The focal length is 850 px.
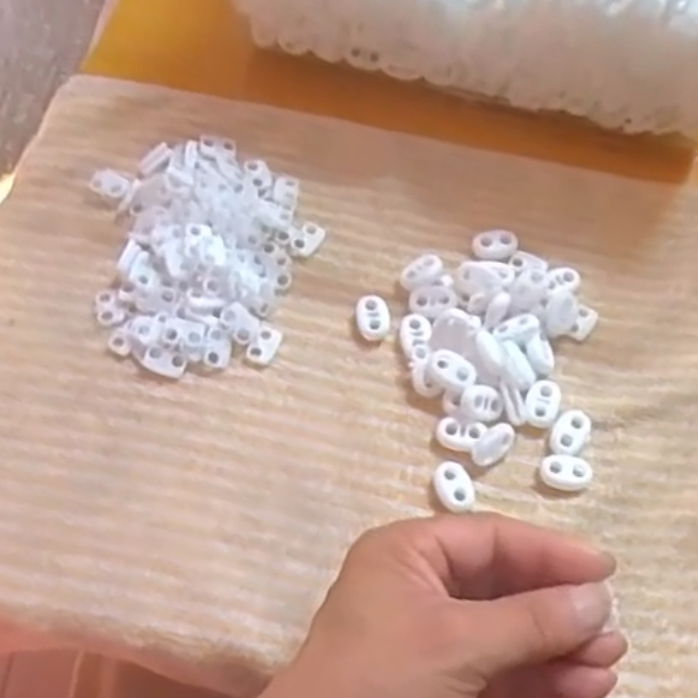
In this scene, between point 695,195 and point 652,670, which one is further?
point 695,195

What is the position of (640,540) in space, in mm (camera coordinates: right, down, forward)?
(124, 81, 349)

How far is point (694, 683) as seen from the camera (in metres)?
0.32

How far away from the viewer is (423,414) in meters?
0.38

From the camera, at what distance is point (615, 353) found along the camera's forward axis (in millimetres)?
394

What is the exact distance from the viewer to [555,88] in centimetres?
43.2

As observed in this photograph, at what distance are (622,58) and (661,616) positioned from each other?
0.26 m

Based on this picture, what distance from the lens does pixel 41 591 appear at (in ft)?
1.13

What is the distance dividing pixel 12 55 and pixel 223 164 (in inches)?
35.60

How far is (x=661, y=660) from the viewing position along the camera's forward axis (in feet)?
1.08

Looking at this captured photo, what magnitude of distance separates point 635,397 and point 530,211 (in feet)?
0.36

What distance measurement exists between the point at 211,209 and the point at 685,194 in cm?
24.3

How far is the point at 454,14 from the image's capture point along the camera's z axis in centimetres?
40.4

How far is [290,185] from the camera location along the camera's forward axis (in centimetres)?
43.9

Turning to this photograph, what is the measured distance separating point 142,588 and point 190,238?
0.525 ft

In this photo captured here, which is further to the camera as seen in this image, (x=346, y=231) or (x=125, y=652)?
(x=346, y=231)

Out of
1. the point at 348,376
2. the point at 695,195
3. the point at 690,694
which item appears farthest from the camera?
the point at 695,195

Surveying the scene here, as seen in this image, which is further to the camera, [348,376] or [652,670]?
[348,376]

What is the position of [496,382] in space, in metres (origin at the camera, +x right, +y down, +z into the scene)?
(0.066, 0.015, 0.374)

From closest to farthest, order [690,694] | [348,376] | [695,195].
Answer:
[690,694] → [348,376] → [695,195]

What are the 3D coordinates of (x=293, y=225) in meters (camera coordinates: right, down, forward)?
(-0.027, -0.061, 0.424)

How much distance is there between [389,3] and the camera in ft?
1.37

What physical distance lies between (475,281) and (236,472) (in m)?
0.14
